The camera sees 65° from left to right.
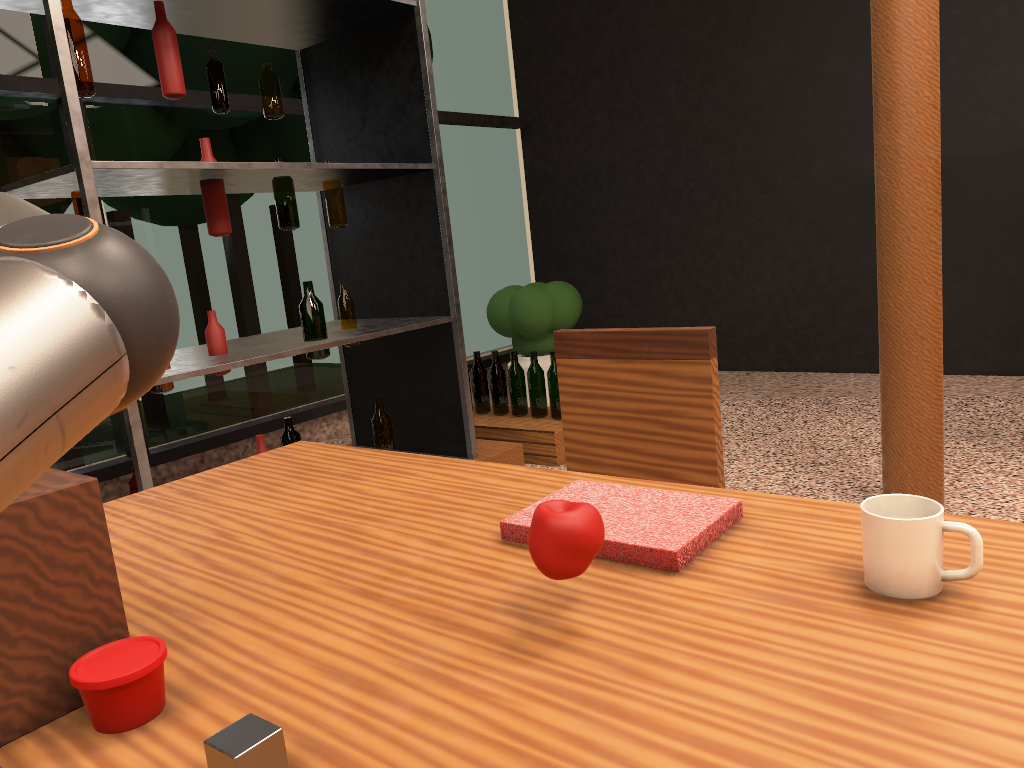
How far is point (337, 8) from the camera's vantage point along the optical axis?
3.467 meters

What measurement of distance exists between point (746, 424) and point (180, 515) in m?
3.775

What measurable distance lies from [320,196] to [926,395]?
299.4 cm

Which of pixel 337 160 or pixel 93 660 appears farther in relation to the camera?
pixel 337 160

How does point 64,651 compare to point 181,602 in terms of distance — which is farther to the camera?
point 181,602

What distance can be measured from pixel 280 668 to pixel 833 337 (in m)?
5.571

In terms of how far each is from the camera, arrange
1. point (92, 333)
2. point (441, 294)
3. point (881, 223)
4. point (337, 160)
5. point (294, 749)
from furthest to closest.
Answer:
point (337, 160), point (441, 294), point (881, 223), point (294, 749), point (92, 333)

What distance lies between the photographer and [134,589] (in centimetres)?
108.8

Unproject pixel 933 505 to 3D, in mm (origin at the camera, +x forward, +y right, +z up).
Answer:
(855, 447, -129)

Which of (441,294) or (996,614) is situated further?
(441,294)

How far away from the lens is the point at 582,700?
0.719 meters

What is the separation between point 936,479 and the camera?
279.8 centimetres

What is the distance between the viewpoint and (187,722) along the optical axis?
2.466 feet

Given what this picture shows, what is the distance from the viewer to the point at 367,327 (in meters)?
3.685

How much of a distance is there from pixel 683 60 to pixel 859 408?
2959 millimetres

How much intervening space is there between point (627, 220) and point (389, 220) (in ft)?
10.143

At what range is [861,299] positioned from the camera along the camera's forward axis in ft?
18.329

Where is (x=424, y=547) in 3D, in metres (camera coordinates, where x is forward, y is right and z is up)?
(1.127, -0.122, -0.229)

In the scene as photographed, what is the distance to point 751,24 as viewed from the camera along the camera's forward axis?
18.573 feet

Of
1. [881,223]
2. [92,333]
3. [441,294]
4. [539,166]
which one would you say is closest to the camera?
[92,333]

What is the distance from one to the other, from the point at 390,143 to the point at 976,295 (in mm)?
3831

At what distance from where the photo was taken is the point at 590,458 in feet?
6.702

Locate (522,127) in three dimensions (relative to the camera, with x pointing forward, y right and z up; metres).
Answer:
(6.919, 0.090, 2.202)
